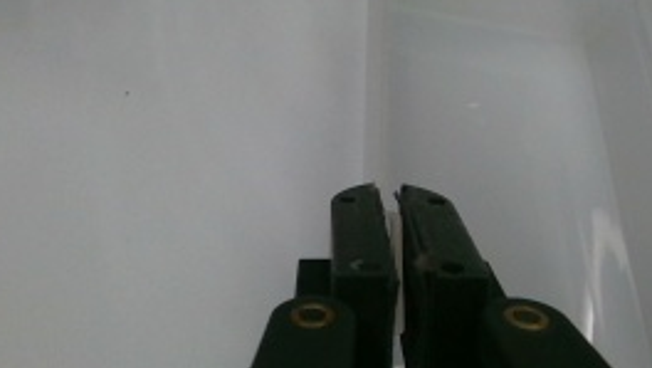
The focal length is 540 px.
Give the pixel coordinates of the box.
column 500, row 80
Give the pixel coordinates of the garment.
I can't find the garment in this picture.
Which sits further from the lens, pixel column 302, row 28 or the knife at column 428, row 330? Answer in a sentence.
I don't see the knife anywhere in the frame.
